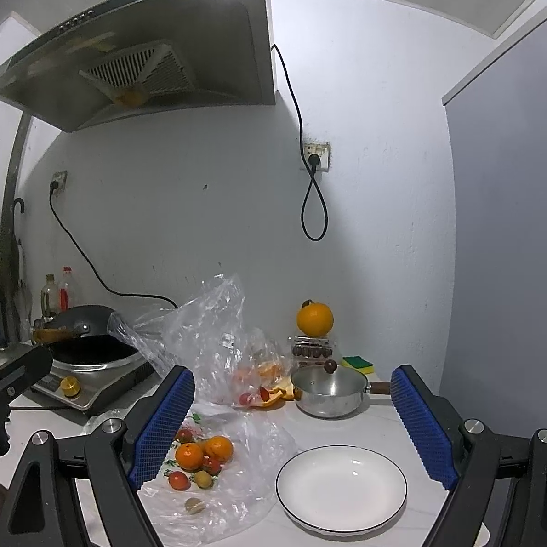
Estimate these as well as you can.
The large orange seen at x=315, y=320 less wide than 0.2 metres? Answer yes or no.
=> yes
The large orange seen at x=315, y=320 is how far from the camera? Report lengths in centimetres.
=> 70.9 centimetres
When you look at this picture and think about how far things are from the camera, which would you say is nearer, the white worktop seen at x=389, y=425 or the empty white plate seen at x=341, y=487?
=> the empty white plate
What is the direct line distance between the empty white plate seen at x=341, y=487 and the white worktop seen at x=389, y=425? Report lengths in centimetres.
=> 21.1 centimetres
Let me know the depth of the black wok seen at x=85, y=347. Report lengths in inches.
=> 20.9 inches
